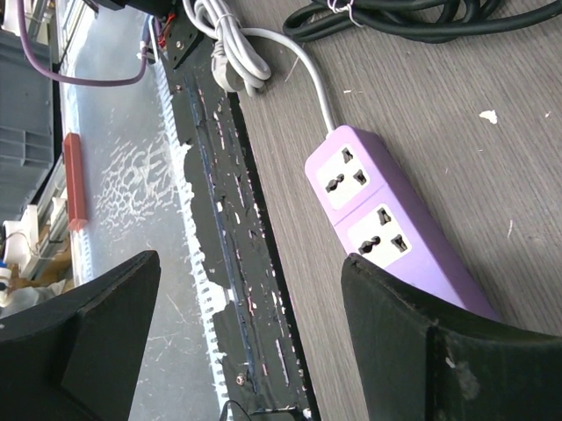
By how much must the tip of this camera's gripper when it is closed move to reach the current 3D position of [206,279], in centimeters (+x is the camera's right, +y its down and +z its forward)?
(-6.9, 5.6, 26.6)

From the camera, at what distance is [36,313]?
83mm

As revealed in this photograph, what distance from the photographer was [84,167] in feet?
2.449

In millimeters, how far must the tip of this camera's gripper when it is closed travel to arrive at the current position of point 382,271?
52

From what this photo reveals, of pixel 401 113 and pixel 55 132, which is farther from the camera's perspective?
pixel 55 132

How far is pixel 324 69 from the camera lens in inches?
12.35

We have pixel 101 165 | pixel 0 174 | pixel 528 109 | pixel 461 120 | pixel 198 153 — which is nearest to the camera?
pixel 528 109

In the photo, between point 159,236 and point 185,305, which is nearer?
point 185,305

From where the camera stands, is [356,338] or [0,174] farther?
[0,174]

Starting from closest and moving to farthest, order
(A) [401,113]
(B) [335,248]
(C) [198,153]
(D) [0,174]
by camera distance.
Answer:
(A) [401,113]
(B) [335,248]
(C) [198,153]
(D) [0,174]

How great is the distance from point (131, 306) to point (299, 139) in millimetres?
241

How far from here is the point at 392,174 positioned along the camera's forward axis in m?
0.247

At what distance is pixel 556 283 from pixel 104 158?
0.666m

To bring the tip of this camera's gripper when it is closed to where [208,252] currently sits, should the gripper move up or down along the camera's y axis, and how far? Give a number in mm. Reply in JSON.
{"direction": "down", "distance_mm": 26}

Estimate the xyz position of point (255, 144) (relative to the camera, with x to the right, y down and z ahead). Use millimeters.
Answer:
(-25, -64, 371)

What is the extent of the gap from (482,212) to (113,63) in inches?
26.29

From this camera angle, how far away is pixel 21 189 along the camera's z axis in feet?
3.380

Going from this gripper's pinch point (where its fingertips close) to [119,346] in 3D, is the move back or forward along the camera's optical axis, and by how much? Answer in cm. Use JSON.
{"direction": "back", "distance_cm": 4.4}

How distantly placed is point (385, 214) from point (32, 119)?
1076 mm

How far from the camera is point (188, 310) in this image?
0.436 m

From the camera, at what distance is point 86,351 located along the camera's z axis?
84 millimetres

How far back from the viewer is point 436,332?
0.246 feet

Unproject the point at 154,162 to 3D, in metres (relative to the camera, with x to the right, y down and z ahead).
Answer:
(-0.175, -0.066, 0.516)

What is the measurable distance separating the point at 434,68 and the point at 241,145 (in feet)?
0.649

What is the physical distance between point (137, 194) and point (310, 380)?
0.377m

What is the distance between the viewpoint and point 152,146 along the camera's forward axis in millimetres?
525

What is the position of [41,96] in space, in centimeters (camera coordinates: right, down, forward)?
(-67.4, -32.3, 102.3)
